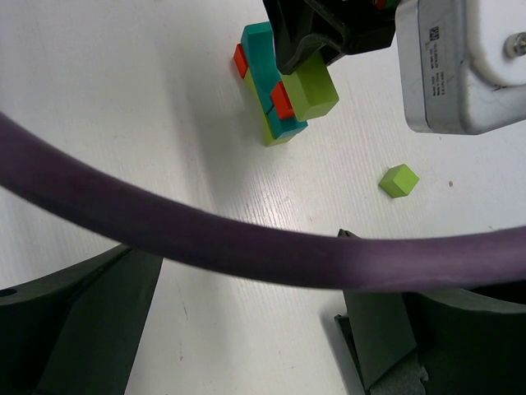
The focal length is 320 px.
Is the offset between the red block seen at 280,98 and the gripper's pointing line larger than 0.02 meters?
yes
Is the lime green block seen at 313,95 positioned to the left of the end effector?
no
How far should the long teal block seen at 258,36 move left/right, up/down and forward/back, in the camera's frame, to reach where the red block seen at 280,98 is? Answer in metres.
0.02 meters right, 0.06 meters down and 0.02 meters back
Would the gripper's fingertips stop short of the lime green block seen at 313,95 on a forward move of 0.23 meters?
no
